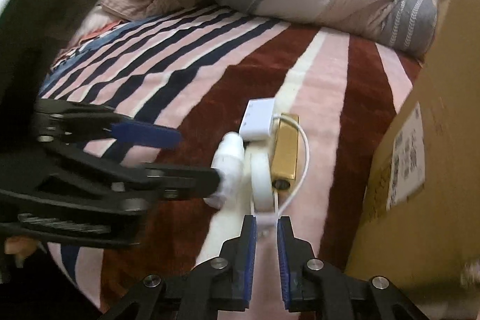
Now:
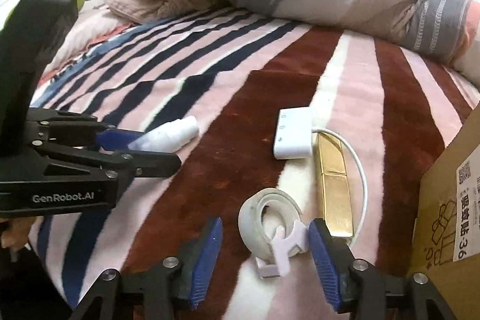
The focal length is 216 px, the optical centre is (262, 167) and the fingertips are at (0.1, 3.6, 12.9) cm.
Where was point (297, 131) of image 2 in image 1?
[260, 118]
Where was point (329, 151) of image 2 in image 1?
[285, 132]
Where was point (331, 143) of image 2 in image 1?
[290, 125]
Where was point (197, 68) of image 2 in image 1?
[182, 63]
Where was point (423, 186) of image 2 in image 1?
[373, 161]
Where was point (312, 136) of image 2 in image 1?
[272, 121]
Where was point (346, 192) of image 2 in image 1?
[293, 157]
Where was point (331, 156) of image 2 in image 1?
[286, 135]
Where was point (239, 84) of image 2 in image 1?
[217, 77]
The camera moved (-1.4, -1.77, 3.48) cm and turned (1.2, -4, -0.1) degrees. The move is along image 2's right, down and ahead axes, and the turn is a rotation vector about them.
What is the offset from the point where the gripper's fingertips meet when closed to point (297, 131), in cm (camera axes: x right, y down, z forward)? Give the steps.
Match in image 1: (260, 118)
Lens distortion: small
With the camera's turn undone = (260, 118) rotated by (-1.2, 4, 0.1) degrees = (275, 123)
Disparity in x = 275 - 297 = -22 px
Pixels from centre = 275 - 262 = 13 px
Depth = (focal length * move right - pixels from centre * move ahead) / disparity = (216 * (-1.4) - 13 * 3.48) / (-22) = (-302.4 - 45.24) / (-22) = -347.64 / (-22) = 15.8 cm
Right of the camera: about 2.7 cm
Down from the camera: about -2.7 cm
Offset = (right, down, depth) - fingertips = (2.7, -2.7, 15.8) - (0.1, 3.6, 12.9) = (2.6, -6.3, 2.9) cm
Would closing now pinch that exact spot? no
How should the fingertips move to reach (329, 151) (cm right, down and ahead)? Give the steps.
Match in image 1: (285, 132)
Lens distortion: small
With the camera's turn undone = (285, 132) rotated by (-1.2, 4, 0.1) degrees = (300, 136)
Disparity in x = 300 - 329 = -29 px
Pixels from centre = 300 - 262 = 38 px
Depth = (focal length * move right - pixels from centre * move ahead) / disparity = (216 * (-1.4) - 38 * 3.48) / (-29) = (-302.4 - 132.24) / (-29) = -434.64 / (-29) = 15.0 cm
Right of the camera = (x - centre x) * depth / focal length = (329 - 262) * 15.0 / 216 = 4.7 cm
Down from the camera = (y - centre y) * depth / focal length = (151 - 167) * 15.0 / 216 = -1.1 cm
Offset = (right, down, depth) - fingertips = (4.7, -1.1, 15.0) - (0.1, 3.6, 12.9) = (4.6, -4.7, 2.1) cm
Would closing now pinch that exact spot? no
